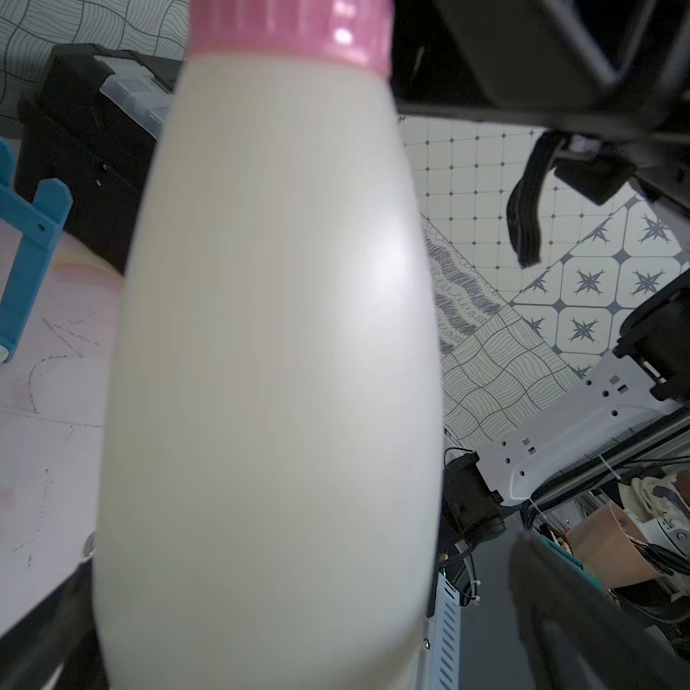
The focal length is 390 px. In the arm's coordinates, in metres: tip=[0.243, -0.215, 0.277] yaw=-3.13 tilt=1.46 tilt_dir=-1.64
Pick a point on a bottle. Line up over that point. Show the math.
Bottle: pixel (309, 211)
Going straight down, the gripper lands: below the picture
Offset right in the picture ≈ -0.046 m
Offset up in the picture ≈ 0.003 m
Picture right, in the arm's axes = (cos(yaw), sin(yaw)) = (cos(-3.13), sin(-3.13)) = (-1.000, -0.012)
Picture up, in the arm's axes = (-sin(yaw), cos(yaw)) = (0.012, -1.000)
Move = offset right × picture right + offset up × picture up = -0.046 × (-1.000, -0.012) + 0.003 × (0.012, -1.000) = (0.046, -0.002) m
Target = tip + move = (0.243, -0.215) + (0.046, -0.002) = (0.289, -0.217) m
Distance to move = √(0.046² + (-0.002)²) = 0.046 m
Lined up already (within 0.02 m)? 0.046 ≥ 0.02, so no
